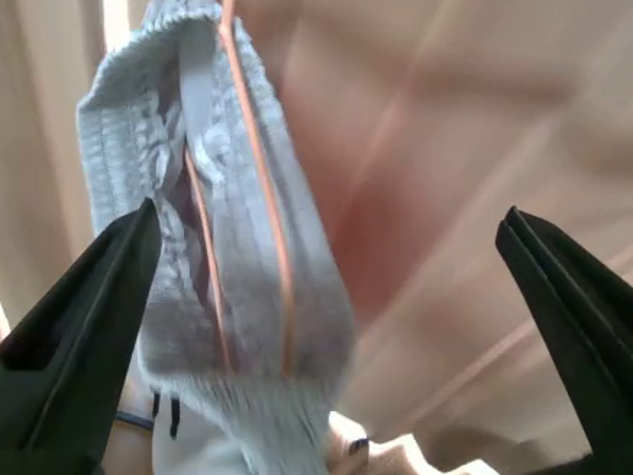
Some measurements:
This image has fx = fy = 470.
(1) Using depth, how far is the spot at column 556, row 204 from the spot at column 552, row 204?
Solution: 0.4 cm.
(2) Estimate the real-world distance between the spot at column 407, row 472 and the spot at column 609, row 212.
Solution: 82.8 cm.
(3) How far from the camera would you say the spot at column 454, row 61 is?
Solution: 39.5 cm.
